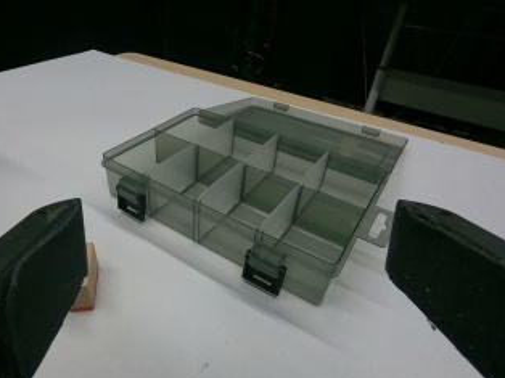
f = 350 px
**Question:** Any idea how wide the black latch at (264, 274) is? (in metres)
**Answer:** Roughly 0.026 m.

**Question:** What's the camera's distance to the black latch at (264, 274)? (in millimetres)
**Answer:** About 224 mm from the camera.

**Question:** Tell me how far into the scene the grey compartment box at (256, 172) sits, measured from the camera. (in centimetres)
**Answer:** Roughly 27.8 cm.

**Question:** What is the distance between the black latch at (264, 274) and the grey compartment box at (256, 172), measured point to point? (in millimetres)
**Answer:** Somewhere around 87 mm.

